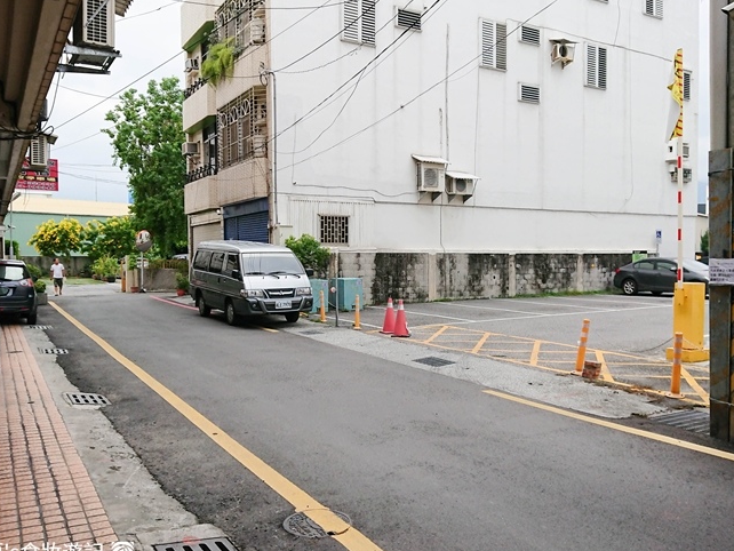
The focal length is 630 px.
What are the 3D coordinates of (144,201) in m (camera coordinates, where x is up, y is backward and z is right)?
(3.98, -34.27, -11.96)

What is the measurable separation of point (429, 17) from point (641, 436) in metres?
19.2

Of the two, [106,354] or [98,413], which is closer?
[98,413]

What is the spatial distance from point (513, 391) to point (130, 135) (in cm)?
3047

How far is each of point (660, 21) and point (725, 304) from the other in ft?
87.3

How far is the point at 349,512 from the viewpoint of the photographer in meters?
4.39

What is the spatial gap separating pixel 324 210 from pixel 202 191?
8.19 meters

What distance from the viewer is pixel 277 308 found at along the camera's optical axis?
14.9 metres

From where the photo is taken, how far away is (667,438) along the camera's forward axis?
6217 millimetres

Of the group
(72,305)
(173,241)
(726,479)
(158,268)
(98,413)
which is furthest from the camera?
(173,241)

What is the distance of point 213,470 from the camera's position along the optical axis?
5266 millimetres

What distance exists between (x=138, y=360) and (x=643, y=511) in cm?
838

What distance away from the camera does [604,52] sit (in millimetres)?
26587

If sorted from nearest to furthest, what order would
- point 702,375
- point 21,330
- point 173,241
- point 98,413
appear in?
point 98,413 < point 702,375 < point 21,330 < point 173,241

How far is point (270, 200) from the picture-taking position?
2017 cm

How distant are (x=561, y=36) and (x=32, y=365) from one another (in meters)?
23.0

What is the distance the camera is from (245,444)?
594 centimetres

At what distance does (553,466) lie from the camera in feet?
17.4

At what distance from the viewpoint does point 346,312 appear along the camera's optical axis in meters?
18.3

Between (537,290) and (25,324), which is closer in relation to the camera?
(25,324)

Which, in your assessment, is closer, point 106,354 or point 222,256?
point 106,354

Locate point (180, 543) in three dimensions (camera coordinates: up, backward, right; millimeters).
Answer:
(-1652, -3956, -1152)

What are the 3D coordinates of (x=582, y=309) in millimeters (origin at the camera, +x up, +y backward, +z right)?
(-1034, -19429, 6630)
